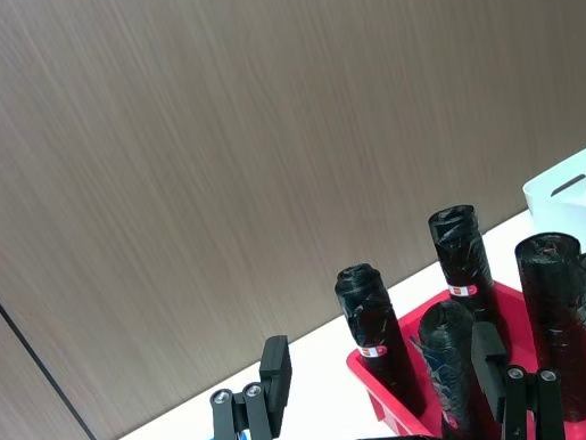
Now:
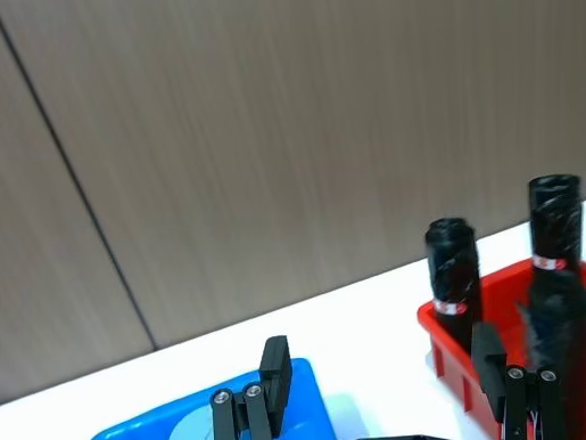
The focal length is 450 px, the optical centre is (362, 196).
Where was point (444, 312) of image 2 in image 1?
[368, 356]
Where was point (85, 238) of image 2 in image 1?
[6, 347]
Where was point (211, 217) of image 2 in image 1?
[139, 301]
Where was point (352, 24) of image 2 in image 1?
[250, 96]
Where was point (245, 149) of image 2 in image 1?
[164, 229]
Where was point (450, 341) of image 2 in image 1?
[377, 383]
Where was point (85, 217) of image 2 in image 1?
[4, 325]
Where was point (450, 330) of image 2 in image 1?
[376, 372]
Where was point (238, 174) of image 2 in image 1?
[161, 255]
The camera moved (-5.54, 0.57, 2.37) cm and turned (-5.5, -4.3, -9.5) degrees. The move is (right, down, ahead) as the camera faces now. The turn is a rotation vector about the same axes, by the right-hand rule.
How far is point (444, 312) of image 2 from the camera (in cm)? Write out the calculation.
In image 1: (368, 356)
Lens distortion: small
Without the rotation = (368, 356) rotated by (5.5, 4.3, 9.5) degrees = (379, 311)
Disparity in x = 379 − 444 = -65 px
Pixels from centre = 379 − 362 = 17 px
Depth = (focal length × move right − pixels from centre × move ahead) / disparity = (450 × (-5.54) − 17 × 2.37) / (-65) = (-2493 − 40.29) / (-65) = -2533.29 / (-65) = 39.0 cm
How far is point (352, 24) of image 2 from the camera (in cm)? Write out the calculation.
In image 1: (250, 96)
Lens distortion: small
Without the rotation = (250, 96) rotated by (5.5, 4.3, 9.5) degrees = (304, 37)
Disparity in x = 304 − 352 = -48 px
Pixels from centre = 304 − 362 = -58 px
Depth = (focal length × move right − pixels from centre × move ahead) / disparity = (450 × (-5.54) − (-58) × 2.37) / (-48) = (-2493 − (-137.46)) / (-48) = -2355.54 / (-48) = 49.1 cm
